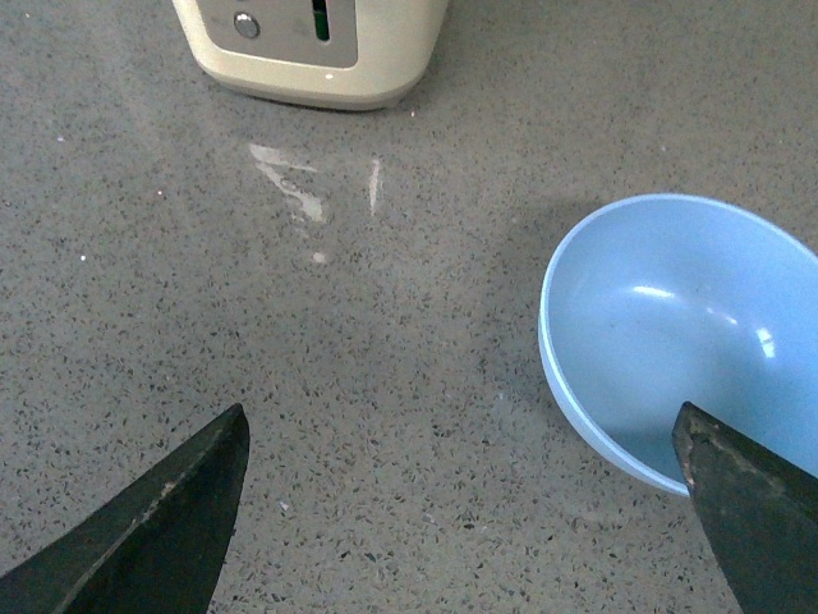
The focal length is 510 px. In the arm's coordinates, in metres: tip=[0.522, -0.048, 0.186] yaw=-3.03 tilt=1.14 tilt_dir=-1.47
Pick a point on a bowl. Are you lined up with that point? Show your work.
Bowl: at (680, 299)
Going straight down, the gripper lands at: (412, 550)
Error right in the picture ≈ 0.130 m
Error up in the picture ≈ 0.112 m
Picture right, in the arm's axes = (cos(yaw), sin(yaw)) = (cos(-3.03), sin(-3.03)) = (-0.994, -0.111)
Picture up, in the arm's axes = (-sin(yaw), cos(yaw)) = (0.111, -0.994)
Move = error right · picture right + error up · picture up = 0.130 · (-0.994, -0.111) + 0.112 · (0.111, -0.994) = (-0.117, -0.126) m
Goal = tip + move = (0.522, -0.048) + (-0.117, -0.126) = (0.405, -0.174) m
Distance to move = √((-0.117)² + (-0.126)²) = 0.172 m
Lined up (within 0.02 m)? 0.172 ≥ 0.02, so no
